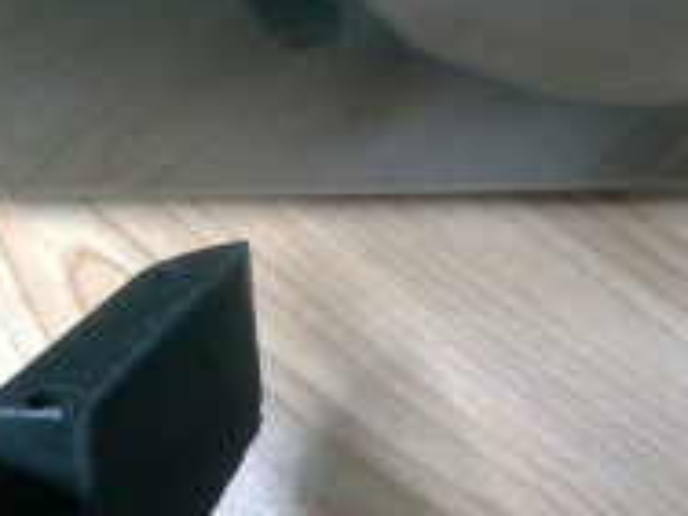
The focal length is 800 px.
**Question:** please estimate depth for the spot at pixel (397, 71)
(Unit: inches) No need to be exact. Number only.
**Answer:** 3

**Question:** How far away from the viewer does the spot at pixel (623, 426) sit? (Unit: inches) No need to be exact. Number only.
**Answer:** 4

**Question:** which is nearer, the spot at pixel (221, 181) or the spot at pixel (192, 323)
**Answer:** spot at pixel (192, 323)

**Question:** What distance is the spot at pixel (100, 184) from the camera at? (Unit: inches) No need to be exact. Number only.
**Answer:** 5

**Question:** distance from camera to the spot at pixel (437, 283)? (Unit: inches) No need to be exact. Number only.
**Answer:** 5

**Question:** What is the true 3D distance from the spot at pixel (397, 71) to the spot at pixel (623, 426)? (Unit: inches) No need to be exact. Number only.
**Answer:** 2

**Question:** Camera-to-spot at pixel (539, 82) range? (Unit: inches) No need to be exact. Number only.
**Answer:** 3

